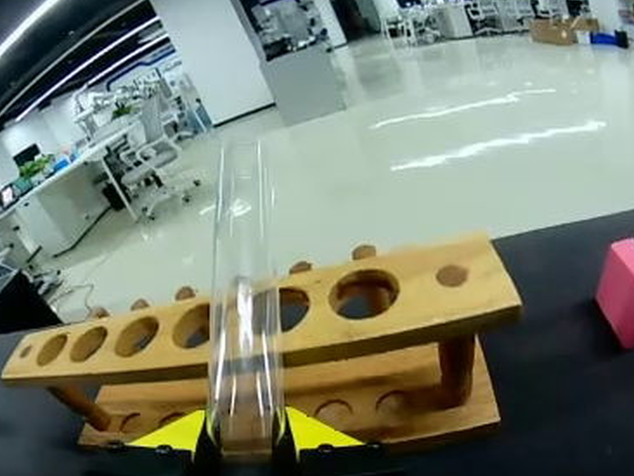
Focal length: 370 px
Q: how much further is the spot at pixel (459,18) than the spot at pixel (404,71) from the cam
I need it in meters. Digits only.
A: 0.81
Q: Would the spot at pixel (404,30) be more than 7 m from the camera in this shot?
A: No
Q: Distance from camera to the spot at pixel (323,227): does it exceed 2.6 m?
A: No
Q: how far away is the spot at pixel (323,227) from the spot at pixel (404,71)
I need it in meters. Digits only.
A: 3.09
Q: Compute the depth of the spot at pixel (468,26) in camera coordinates. I need it in meters. Digits only.
A: 4.91
